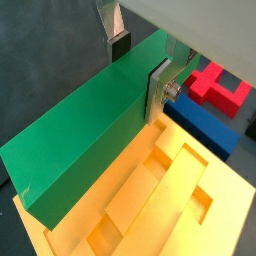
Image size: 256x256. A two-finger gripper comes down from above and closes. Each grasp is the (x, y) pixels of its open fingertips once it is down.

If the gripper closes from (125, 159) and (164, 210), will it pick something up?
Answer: Yes

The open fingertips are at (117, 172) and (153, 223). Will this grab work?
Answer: Yes

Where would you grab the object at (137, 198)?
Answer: [[118, 180], [149, 218]]

